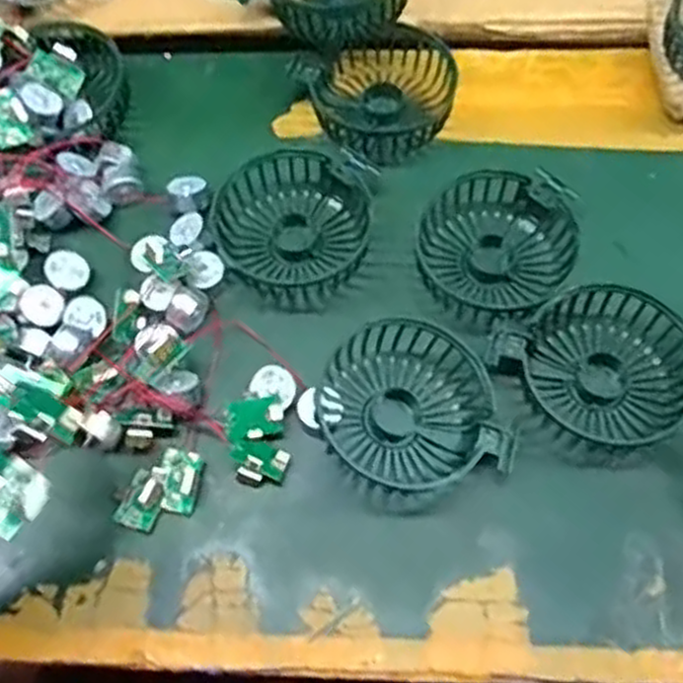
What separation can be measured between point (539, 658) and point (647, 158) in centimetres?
30.8

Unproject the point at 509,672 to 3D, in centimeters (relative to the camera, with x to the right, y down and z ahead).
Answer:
(7.8, 15.3, 35.9)

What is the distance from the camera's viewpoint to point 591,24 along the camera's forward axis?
522 millimetres

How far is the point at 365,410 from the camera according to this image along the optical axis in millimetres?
404

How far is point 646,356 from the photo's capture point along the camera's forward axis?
0.424 m

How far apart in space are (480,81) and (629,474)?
27.1cm

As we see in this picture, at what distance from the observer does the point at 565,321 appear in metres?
0.432

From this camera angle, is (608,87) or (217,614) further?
(608,87)

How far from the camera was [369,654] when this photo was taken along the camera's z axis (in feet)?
1.195

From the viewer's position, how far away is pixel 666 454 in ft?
1.329

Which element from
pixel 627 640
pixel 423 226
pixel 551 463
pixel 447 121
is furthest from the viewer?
pixel 447 121

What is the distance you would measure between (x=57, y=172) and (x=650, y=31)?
38.6 centimetres

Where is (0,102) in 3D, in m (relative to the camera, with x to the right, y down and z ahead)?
(-0.194, -0.136, 0.454)

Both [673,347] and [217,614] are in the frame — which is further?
[673,347]

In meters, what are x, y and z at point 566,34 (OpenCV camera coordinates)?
(0.147, -0.200, 0.521)

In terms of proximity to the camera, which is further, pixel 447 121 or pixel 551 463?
pixel 447 121

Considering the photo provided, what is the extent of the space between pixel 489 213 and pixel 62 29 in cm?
29.5

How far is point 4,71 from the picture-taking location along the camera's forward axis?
1.570ft

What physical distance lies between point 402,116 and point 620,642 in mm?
322

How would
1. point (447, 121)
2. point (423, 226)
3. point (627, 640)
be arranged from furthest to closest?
1. point (447, 121)
2. point (423, 226)
3. point (627, 640)

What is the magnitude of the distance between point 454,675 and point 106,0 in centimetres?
46.2

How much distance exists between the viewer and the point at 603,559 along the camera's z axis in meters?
0.380

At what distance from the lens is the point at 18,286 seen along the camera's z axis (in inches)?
17.24
